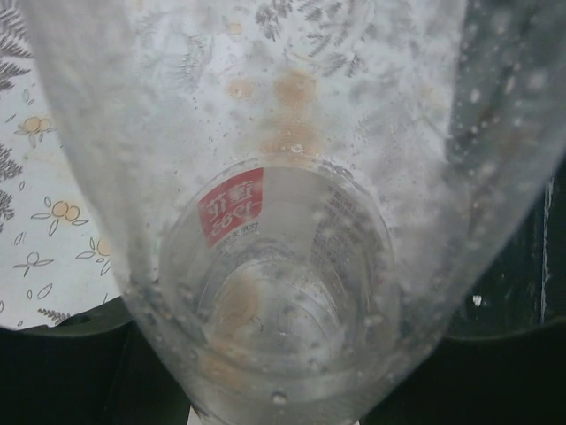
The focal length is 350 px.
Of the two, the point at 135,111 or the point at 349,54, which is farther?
the point at 349,54

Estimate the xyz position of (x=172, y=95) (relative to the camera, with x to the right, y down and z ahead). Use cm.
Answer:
(-6.9, -8.0, 23.1)

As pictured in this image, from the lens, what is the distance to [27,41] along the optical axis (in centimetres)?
23.3

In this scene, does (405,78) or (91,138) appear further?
(405,78)

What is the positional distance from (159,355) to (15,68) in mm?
241

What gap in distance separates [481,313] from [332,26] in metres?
0.22

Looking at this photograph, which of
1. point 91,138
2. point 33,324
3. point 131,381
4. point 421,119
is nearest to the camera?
point 131,381

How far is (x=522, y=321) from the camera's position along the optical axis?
21.2 cm

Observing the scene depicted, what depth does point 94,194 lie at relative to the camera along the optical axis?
21.2 cm

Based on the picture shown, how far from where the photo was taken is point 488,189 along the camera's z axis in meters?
0.23

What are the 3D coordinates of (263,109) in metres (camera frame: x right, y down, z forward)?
(-0.008, -0.072, 0.234)

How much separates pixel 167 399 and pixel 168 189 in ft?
0.47

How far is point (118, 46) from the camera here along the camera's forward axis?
23.7cm

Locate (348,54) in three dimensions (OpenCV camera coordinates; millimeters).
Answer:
(52, -117, 251)

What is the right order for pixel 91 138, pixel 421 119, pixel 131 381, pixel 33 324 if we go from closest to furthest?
pixel 131 381 < pixel 33 324 < pixel 91 138 < pixel 421 119

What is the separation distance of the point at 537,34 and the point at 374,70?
13.7 centimetres

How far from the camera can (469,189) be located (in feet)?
0.75

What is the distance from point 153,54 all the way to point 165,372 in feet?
0.72

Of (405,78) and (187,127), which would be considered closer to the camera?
(187,127)

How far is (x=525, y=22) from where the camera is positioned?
26.8cm

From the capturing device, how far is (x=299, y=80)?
0.24 m

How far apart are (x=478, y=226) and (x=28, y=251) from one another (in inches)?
10.84

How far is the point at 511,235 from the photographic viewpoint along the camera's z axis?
227 mm
